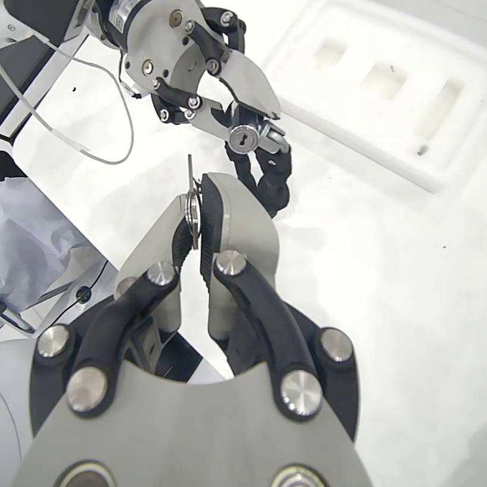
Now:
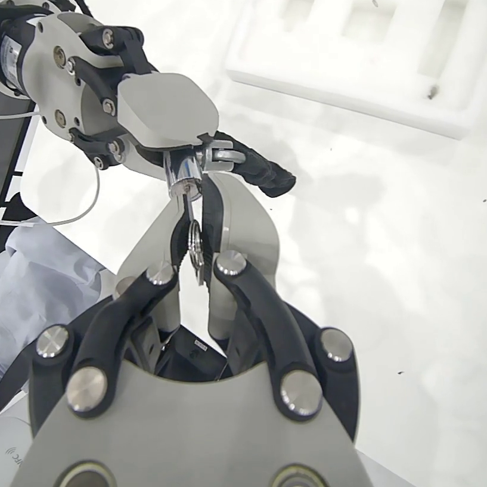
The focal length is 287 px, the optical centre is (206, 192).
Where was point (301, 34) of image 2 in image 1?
[327, 76]
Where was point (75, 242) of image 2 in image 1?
[62, 210]
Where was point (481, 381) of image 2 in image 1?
[418, 401]
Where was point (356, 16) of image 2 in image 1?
[374, 74]
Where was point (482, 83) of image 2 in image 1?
[461, 152]
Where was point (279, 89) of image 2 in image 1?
[296, 116]
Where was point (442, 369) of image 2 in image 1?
[387, 386]
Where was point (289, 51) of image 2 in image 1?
[314, 87]
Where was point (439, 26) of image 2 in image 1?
[437, 100]
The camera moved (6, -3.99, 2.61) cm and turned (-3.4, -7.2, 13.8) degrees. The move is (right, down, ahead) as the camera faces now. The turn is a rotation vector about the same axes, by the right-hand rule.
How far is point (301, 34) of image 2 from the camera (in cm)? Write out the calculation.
In image 1: (327, 76)
Lens distortion: small
With the camera's turn undone = (327, 76) rotated by (3.4, 7.2, -13.8) degrees = (339, 16)
Parallax in x = 339 - 301 = 38 px
Pixels from centre = 339 - 206 = 133 px
Depth = (focal length · move right - pixels from centre · move ahead) / parallax = (287 · 6 - 133 · 2.61) / 38 = (1722 - 347.13) / 38 = 1374.87 / 38 = 36.2 cm
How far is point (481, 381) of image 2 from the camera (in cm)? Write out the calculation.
In image 1: (418, 401)
Lens distortion: too large to triangulate
Depth ≈ 29.2 cm
